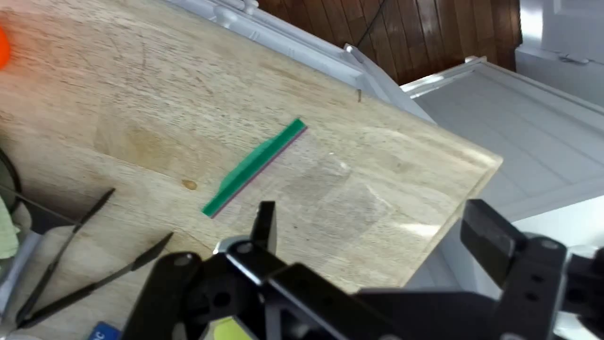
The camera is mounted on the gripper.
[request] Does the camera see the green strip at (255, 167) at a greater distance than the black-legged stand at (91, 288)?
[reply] nope
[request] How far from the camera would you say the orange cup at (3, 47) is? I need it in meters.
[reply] about 0.321 m
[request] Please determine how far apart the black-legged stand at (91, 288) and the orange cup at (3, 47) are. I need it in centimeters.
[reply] about 31.3 cm
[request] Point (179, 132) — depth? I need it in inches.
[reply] about 14.7 in
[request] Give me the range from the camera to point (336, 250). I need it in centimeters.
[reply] about 45.5 cm
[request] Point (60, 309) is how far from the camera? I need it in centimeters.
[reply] about 48.8 cm
